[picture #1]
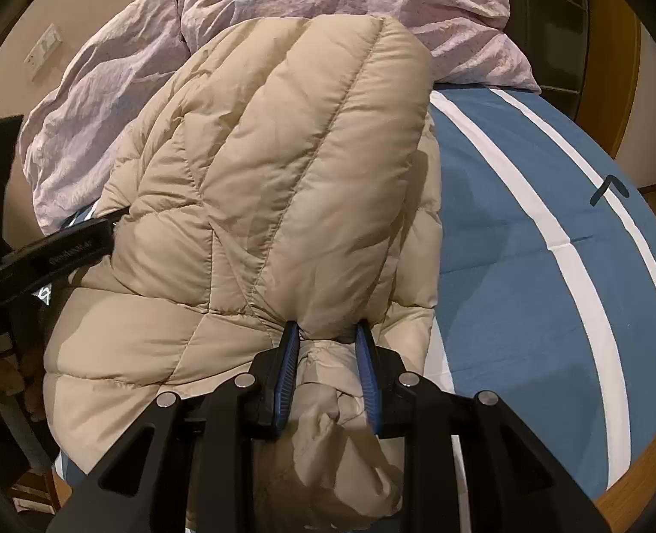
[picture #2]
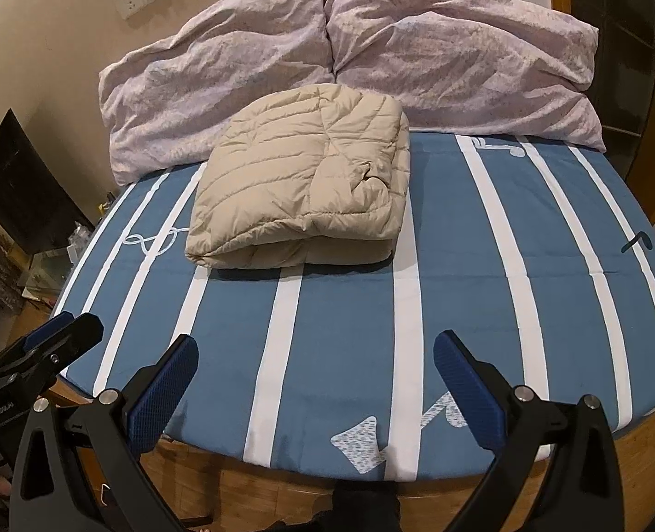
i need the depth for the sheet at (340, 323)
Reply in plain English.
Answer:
Around 0.284 m.
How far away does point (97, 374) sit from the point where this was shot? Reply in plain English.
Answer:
The depth is 0.291 m.
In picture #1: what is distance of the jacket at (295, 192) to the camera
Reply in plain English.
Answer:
The jacket at (295, 192) sits about 0.095 m away.
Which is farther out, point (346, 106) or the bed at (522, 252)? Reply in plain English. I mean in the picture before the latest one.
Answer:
The bed at (522, 252) is further.
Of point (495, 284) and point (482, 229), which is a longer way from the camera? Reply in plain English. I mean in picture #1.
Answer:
Point (482, 229) lies farther out.
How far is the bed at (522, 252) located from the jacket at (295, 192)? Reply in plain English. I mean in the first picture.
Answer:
They're about 0.151 m apart.
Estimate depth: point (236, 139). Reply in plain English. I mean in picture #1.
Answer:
The camera is 0.096 m from point (236, 139).
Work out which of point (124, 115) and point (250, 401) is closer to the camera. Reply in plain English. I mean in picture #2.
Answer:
point (250, 401)
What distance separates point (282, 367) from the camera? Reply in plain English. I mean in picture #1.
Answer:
Maybe 0.083 m.
